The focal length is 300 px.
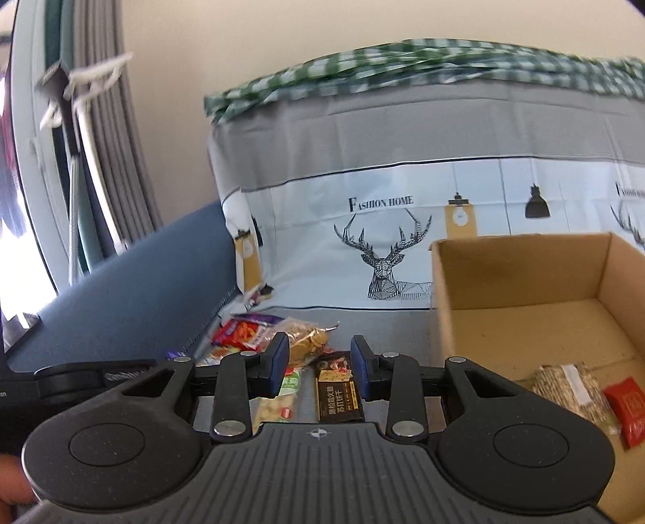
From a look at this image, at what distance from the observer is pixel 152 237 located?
476mm

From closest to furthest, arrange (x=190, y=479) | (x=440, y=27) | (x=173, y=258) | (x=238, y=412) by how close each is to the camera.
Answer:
(x=190, y=479), (x=238, y=412), (x=173, y=258), (x=440, y=27)

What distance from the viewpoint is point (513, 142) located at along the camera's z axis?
0.476 meters

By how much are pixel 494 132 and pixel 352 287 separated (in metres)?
0.430

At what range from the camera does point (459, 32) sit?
54.5cm

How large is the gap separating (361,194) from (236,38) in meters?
0.627

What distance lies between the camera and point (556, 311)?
0.319 m

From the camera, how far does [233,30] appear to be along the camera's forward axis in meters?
0.651

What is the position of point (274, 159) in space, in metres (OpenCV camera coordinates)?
(-0.098, -0.239, 0.608)

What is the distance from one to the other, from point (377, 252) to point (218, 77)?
696 mm

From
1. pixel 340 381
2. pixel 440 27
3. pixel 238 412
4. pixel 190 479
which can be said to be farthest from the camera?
pixel 440 27

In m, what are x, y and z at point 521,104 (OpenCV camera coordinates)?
(0.427, -0.353, 0.457)

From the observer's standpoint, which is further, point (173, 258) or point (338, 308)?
point (338, 308)

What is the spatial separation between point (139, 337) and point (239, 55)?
799 millimetres

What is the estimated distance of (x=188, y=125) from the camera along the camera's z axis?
80.3 centimetres

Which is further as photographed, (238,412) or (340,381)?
(340,381)

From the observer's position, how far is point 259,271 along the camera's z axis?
60.1 centimetres

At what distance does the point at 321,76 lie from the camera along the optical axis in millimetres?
522

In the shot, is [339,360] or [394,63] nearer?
[339,360]

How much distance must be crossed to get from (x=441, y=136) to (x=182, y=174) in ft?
2.569

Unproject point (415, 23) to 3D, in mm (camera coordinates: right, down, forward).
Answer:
(250, -652, 563)

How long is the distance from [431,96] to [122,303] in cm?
64.3

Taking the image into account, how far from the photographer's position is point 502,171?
0.494 metres
